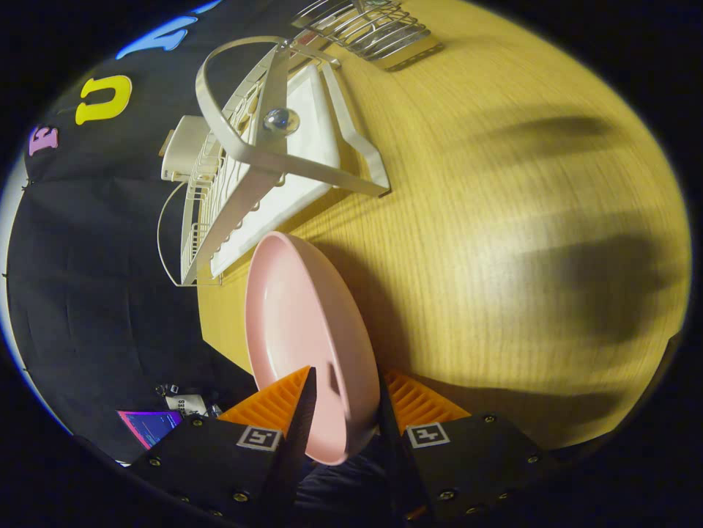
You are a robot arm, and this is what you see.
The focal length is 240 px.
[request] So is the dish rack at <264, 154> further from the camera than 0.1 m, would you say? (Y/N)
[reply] N
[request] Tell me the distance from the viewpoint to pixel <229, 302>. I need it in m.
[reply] The depth is 0.37 m.
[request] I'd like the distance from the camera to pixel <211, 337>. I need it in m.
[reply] Roughly 0.52 m.
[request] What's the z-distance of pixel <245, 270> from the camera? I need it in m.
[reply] I'd estimate 0.31 m.
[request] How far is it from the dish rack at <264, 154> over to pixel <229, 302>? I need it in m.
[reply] My estimate is 0.36 m.
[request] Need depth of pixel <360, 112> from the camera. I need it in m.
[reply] Roughly 0.16 m from the viewpoint.
